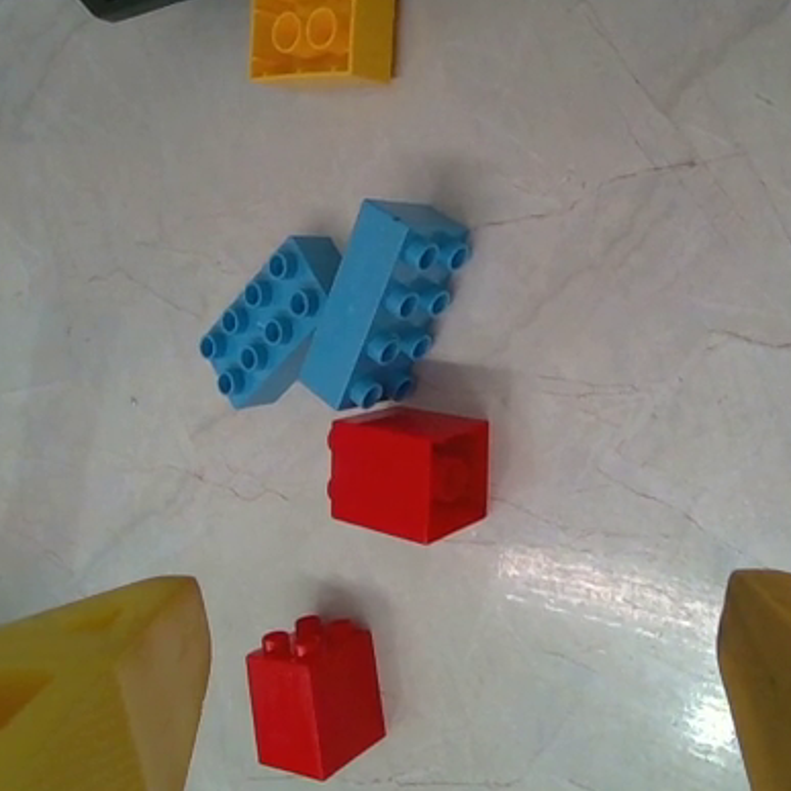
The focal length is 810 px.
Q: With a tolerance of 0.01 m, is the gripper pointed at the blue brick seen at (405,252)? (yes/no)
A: No
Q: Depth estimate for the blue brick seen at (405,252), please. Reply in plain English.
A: 0.234 m, roughly.
